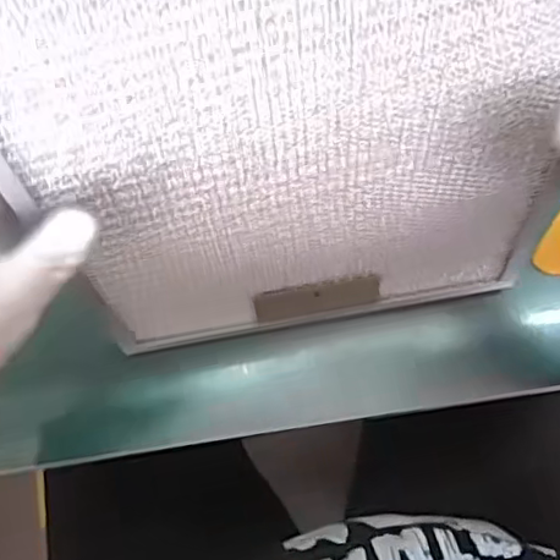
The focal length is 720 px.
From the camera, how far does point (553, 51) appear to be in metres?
0.306

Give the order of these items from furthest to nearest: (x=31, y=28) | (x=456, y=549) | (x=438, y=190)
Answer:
(x=438, y=190) → (x=456, y=549) → (x=31, y=28)

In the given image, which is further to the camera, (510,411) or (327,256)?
(510,411)

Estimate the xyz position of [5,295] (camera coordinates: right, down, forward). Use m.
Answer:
(-0.119, 0.006, 0.310)

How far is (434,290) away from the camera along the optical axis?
51.8 cm

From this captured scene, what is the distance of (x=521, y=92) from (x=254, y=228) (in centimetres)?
15.2

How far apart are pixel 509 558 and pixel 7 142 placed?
282 millimetres

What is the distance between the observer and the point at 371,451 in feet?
2.374

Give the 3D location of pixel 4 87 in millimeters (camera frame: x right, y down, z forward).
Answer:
(-104, -73, 262)

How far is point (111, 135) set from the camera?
300mm

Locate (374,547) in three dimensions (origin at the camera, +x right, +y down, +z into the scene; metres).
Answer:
(0.045, 0.126, 0.360)

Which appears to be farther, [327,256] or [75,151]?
[327,256]

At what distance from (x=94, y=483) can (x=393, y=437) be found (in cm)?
29.6

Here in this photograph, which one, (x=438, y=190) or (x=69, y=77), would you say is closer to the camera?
(x=69, y=77)

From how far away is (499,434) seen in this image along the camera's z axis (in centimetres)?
70.5

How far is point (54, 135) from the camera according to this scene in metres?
0.291

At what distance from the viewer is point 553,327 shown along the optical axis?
1.804 ft

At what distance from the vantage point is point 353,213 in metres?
0.397

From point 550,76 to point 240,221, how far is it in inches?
6.64

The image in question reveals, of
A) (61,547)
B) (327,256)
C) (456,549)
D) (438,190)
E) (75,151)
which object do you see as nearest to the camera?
(75,151)

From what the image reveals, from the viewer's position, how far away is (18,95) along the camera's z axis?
267 millimetres

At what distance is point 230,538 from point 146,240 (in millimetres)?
451

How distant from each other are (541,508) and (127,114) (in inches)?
22.97
